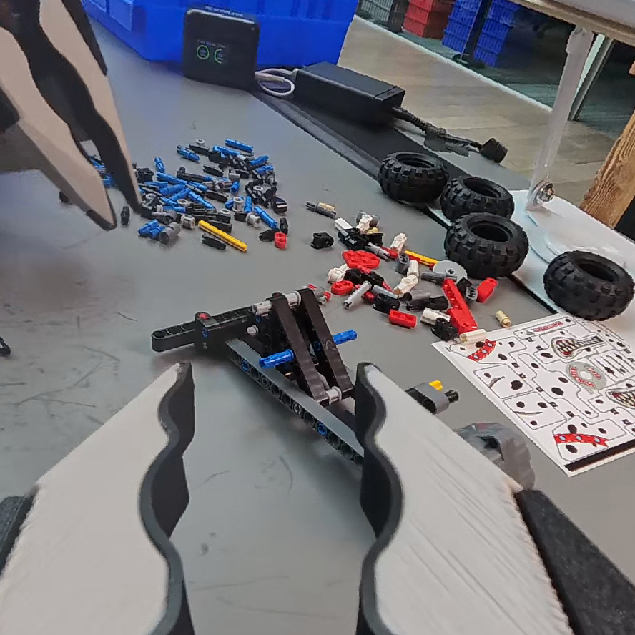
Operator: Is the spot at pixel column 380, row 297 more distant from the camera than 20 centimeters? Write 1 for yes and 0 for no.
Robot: 1
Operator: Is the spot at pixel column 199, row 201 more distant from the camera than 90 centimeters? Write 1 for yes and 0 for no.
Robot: 0
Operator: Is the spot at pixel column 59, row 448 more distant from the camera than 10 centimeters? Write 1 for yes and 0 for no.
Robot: 1
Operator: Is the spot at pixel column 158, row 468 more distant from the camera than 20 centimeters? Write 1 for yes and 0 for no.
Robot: 0
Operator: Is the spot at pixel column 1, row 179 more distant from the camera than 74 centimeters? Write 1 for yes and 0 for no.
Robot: 0
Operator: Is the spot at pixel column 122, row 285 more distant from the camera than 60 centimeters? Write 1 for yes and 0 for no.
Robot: 0
